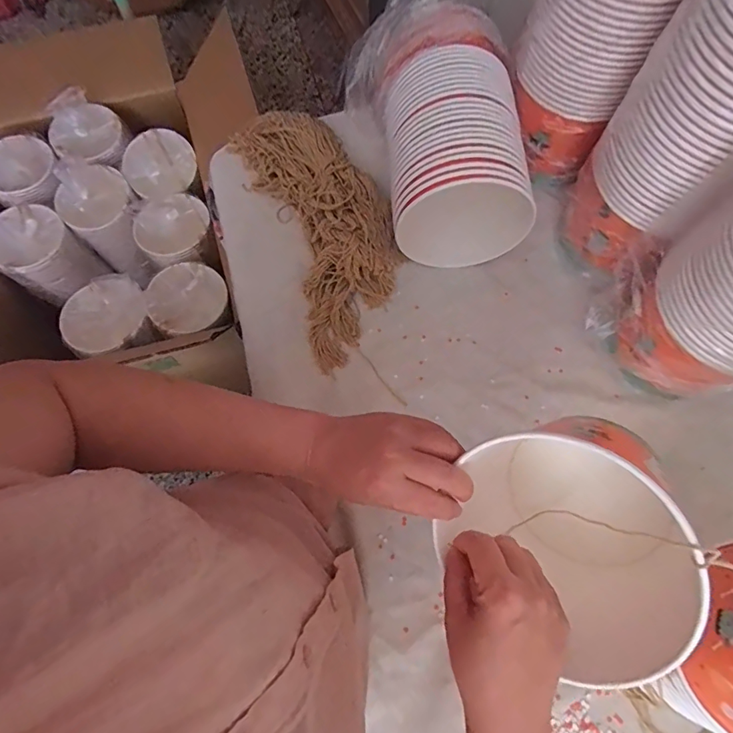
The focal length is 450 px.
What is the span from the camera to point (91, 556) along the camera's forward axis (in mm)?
188

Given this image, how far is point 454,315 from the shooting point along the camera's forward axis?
0.602m

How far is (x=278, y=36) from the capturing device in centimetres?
189.0

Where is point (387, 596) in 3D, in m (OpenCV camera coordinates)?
(0.023, 0.250, 0.491)

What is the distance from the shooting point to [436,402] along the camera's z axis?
0.560 m

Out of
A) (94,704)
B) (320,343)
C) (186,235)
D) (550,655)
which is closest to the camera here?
(94,704)

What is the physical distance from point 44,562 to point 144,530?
44 mm

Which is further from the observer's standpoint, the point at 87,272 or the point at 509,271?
the point at 87,272

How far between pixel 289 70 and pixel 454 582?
203.9 centimetres

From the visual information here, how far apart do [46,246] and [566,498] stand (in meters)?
1.127

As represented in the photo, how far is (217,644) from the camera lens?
0.211 m

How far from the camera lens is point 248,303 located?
618 mm

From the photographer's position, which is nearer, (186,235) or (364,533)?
(364,533)

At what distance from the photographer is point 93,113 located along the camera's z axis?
3.551 ft

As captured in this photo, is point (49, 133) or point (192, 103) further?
point (192, 103)

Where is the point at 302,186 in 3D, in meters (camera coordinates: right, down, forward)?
(-0.088, -0.247, 0.622)

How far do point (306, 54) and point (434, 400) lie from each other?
185.3 cm

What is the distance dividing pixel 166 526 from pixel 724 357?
0.479m

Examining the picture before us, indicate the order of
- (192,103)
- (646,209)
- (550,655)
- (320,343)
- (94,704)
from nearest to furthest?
(94,704) → (550,655) → (646,209) → (320,343) → (192,103)

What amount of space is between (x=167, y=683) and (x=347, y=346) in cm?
42.9

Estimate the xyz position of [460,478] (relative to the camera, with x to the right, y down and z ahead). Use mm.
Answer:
(67, 80, 323)

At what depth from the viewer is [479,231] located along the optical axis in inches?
24.49

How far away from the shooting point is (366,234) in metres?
0.589
